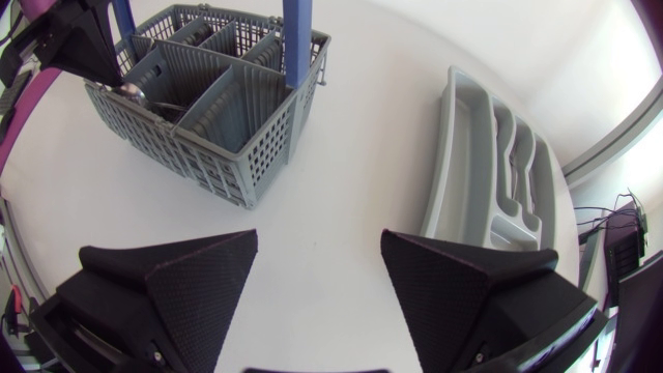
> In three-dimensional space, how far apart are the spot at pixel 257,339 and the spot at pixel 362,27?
55.4 centimeters.
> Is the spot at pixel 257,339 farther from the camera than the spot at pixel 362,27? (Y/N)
N.
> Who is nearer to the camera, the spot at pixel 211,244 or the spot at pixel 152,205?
The spot at pixel 211,244.
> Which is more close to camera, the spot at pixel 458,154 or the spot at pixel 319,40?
The spot at pixel 319,40.
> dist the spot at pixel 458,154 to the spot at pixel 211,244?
35.0 centimeters.
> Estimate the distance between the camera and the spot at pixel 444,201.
27.7 centimeters.
